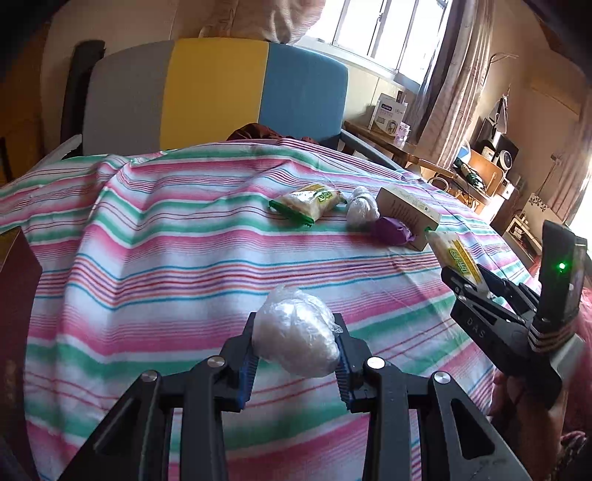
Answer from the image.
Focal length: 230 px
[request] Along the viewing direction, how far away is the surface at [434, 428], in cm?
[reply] Maybe 4.5 centimeters.
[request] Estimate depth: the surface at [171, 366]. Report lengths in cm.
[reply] That's 11.1 centimeters.
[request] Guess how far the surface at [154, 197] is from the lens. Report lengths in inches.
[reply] Close to 9.2 inches.
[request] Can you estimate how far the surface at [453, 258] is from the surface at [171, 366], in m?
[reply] About 0.264 meters, straight-line.
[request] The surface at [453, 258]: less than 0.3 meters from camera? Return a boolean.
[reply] true
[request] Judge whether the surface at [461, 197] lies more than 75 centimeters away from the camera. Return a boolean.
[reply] true
